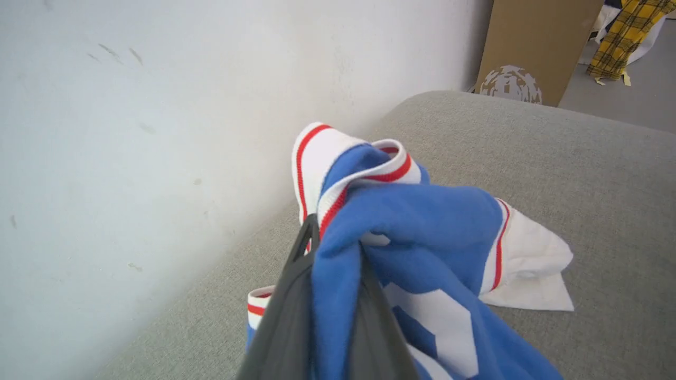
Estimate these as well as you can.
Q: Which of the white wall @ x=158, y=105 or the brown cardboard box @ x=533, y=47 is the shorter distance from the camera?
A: the white wall
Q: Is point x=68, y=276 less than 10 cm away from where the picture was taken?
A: no
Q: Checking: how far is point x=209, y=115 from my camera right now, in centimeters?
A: 31.9 cm
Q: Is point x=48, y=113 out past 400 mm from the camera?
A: no
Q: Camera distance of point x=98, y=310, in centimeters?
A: 32.1 cm
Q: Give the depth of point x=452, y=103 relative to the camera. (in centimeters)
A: 41.9 cm
